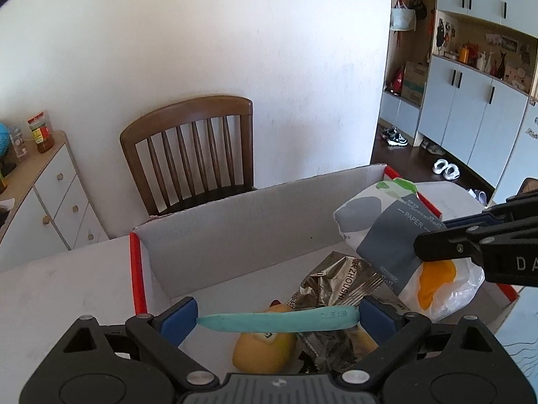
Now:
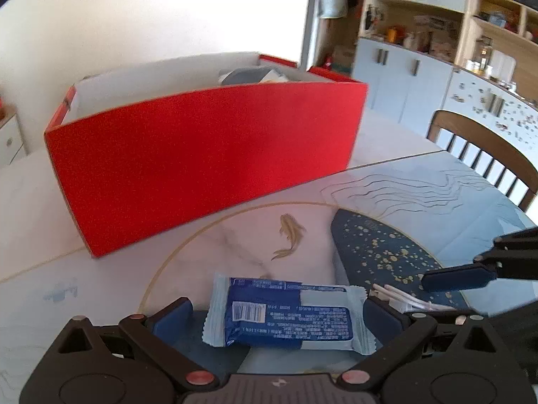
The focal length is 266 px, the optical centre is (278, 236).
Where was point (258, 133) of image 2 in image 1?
out of view
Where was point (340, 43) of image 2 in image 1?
[411, 59]
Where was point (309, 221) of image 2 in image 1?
out of view
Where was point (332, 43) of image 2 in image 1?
[402, 57]
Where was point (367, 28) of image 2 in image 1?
[439, 45]
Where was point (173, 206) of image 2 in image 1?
out of view
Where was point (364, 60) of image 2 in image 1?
[437, 81]
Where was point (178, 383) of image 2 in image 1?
on the gripper
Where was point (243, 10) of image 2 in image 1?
[321, 34]
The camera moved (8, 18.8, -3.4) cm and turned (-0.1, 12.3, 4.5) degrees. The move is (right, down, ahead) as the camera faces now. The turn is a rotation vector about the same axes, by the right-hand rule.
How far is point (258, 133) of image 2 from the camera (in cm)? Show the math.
Match in image 1: out of view, so can't triangulate
Depth by eye ≈ 18.8 cm
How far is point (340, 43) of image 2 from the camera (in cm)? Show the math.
Match in image 1: (411, 59)
Lens distortion: too large to triangulate
Depth by eye ≈ 217.5 cm
